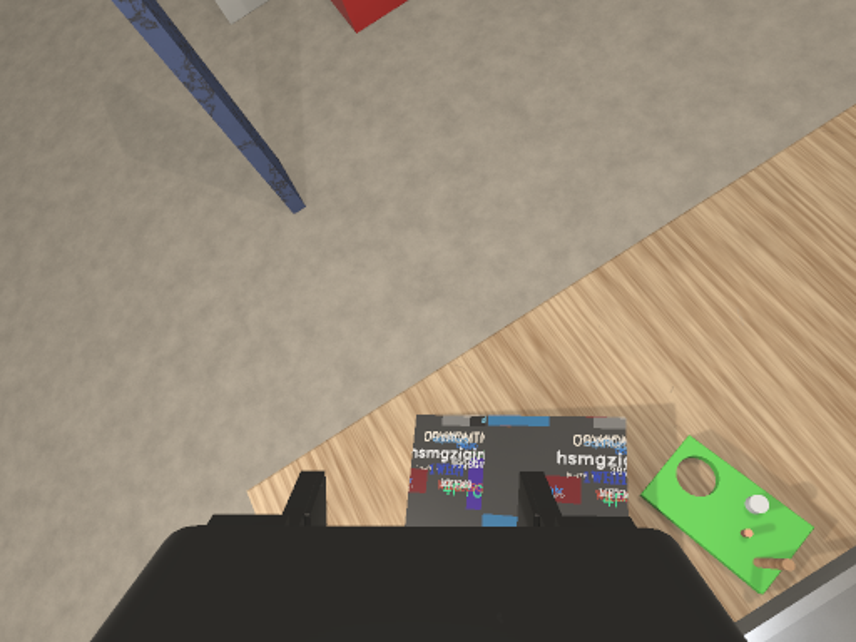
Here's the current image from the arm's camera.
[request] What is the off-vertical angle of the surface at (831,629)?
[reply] 90°
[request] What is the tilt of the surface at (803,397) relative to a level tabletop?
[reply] 0°
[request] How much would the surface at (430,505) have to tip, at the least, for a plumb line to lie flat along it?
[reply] 81°
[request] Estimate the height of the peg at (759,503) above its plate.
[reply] 9mm
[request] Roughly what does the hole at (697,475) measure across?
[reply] 23mm
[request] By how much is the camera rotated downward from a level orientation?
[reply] 64°
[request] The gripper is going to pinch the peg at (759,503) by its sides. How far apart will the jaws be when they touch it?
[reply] 10mm
